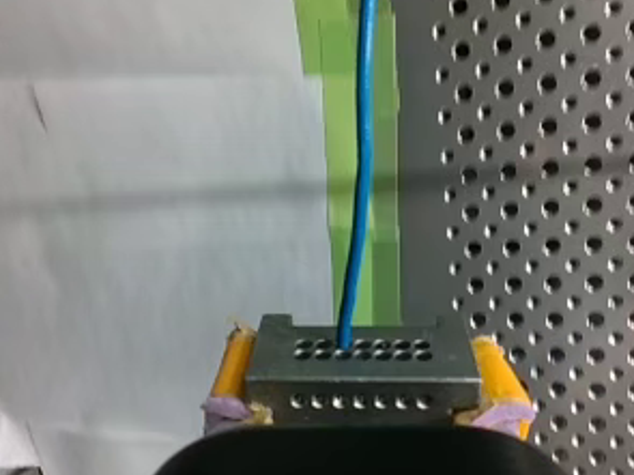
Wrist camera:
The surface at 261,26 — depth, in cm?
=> 35.4 cm.
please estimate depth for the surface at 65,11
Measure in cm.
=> 39.2 cm.
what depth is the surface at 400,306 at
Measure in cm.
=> 36.5 cm.
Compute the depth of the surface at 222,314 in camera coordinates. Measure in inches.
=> 16.4 in.
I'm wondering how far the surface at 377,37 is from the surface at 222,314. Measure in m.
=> 0.195 m.
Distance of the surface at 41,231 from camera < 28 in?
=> Yes.
